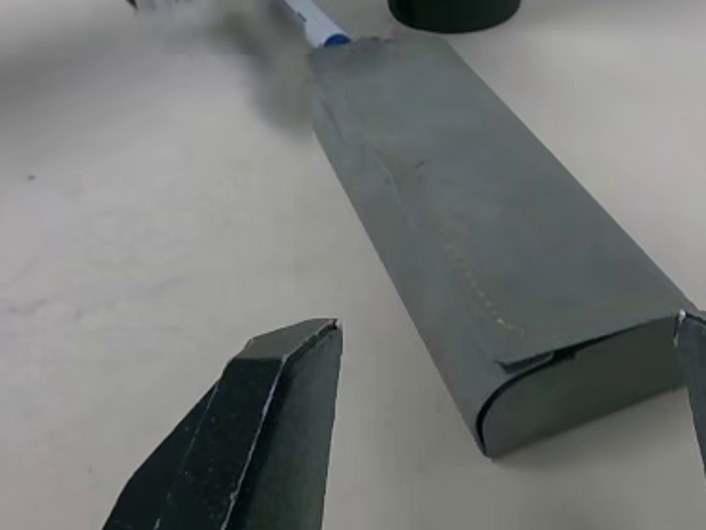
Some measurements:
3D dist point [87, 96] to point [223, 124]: 0.062m.
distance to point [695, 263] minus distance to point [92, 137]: -0.079m.
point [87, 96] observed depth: 0.289m.
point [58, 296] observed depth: 0.208m.
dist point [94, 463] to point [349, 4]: 0.229m.
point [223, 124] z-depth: 0.264m.
